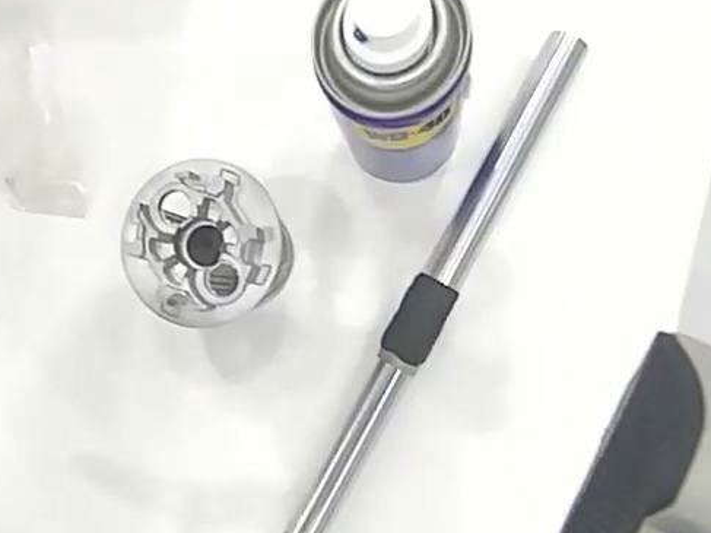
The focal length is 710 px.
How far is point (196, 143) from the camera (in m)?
0.303
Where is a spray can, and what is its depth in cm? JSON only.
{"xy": [390, 29], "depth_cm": 17.2}
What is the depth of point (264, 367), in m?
0.301
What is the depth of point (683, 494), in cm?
8.2
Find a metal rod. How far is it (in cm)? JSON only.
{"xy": [454, 254], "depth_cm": 28.0}
